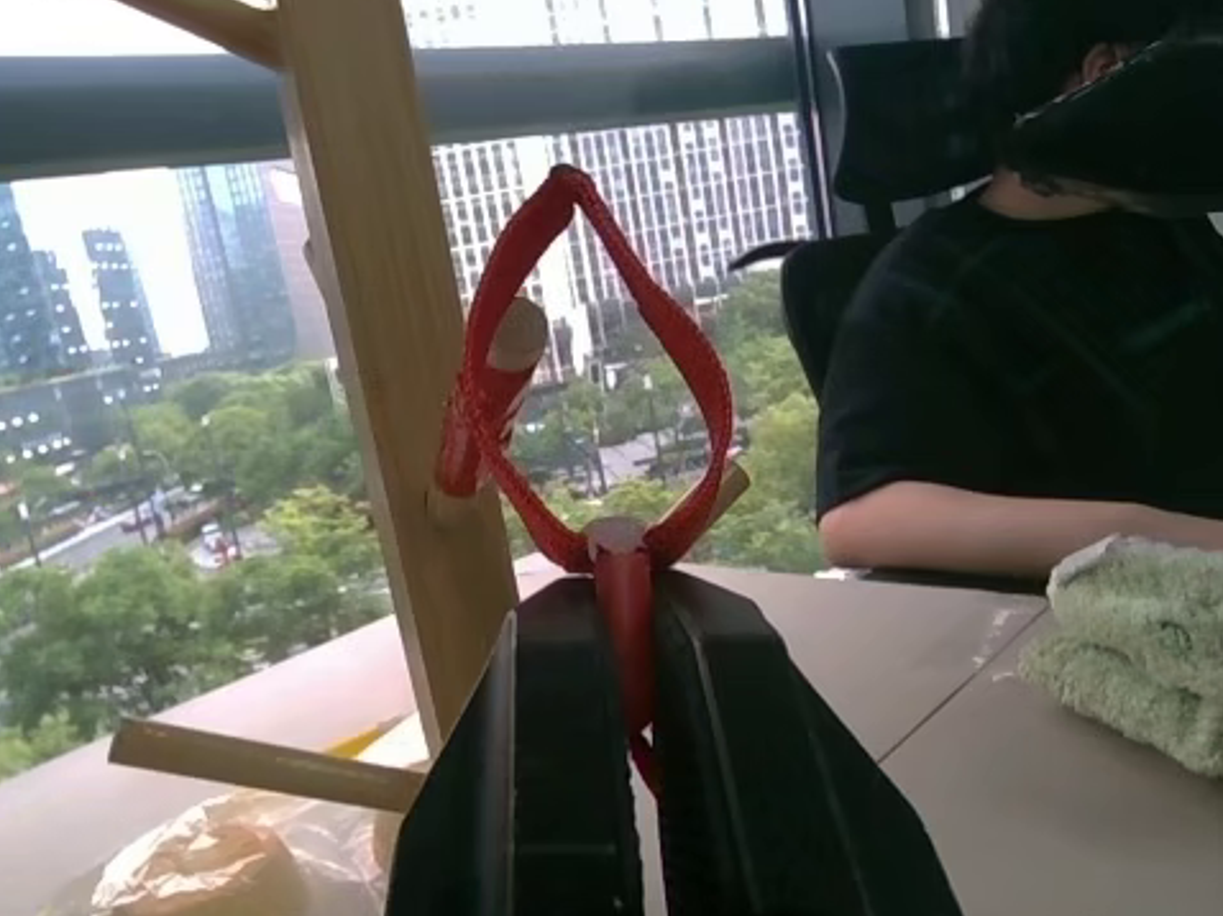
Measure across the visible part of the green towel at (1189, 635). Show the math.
Actual size ~ 7.8 cm
Endpoints: (1175, 760), (1199, 551)
Apparent size = sqrt((1199 - 1175)**2 + (760 - 551)**2) = 210 px
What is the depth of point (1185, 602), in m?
0.35
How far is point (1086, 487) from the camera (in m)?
0.86
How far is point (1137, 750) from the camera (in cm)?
38.3
